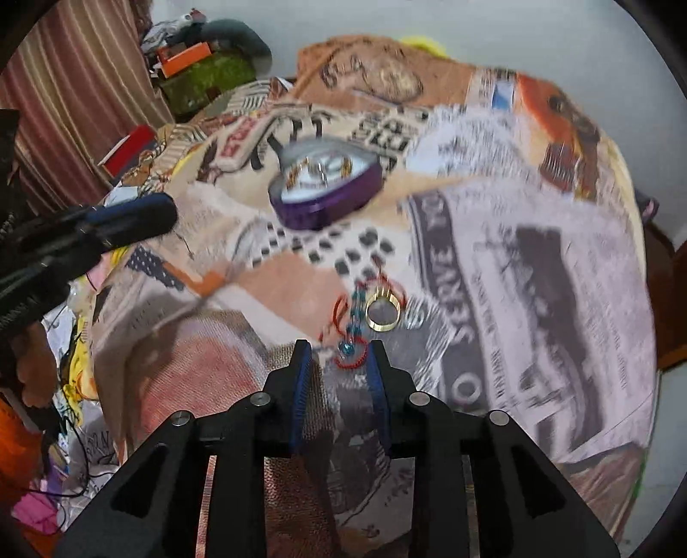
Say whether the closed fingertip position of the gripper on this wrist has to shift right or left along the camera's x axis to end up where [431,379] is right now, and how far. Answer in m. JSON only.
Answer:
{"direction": "right", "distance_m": 0.047}

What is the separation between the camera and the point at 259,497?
0.046 meters

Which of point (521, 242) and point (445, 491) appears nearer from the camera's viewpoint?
point (445, 491)

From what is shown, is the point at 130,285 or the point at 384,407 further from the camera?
the point at 130,285

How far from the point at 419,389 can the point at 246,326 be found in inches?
3.85

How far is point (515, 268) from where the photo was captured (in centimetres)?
15.2

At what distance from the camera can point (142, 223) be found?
0.100m

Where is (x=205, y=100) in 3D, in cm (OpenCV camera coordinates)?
(-74.4, -105.2, 111.6)

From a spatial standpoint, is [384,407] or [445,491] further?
[384,407]

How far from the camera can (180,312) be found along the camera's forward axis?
0.157 meters

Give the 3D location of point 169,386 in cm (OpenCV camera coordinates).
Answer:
(-9.1, 5.7, 11.8)

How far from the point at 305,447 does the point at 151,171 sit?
0.906 metres

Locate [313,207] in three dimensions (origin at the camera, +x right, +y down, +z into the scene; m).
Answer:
(-0.017, -0.061, 0.205)

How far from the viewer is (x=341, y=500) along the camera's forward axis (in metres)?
0.079

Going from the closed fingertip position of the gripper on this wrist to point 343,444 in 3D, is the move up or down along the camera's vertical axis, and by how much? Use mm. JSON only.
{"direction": "down", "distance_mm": 33}

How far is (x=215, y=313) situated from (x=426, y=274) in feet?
0.425

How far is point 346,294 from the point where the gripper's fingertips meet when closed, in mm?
38

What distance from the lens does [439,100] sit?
0.424 meters

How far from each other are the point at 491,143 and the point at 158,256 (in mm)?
392

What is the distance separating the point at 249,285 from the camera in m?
0.161

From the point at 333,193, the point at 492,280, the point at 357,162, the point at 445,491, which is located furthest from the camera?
the point at 357,162

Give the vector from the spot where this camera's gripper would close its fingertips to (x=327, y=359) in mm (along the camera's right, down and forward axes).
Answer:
(-5, 1, 1)

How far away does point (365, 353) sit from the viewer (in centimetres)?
13.0

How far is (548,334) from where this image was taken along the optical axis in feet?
0.422

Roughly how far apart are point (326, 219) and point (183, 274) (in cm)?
13.6

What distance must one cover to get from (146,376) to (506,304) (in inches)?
8.86

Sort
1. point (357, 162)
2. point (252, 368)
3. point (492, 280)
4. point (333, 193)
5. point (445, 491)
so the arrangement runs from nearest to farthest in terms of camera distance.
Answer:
point (445, 491) < point (252, 368) < point (492, 280) < point (333, 193) < point (357, 162)
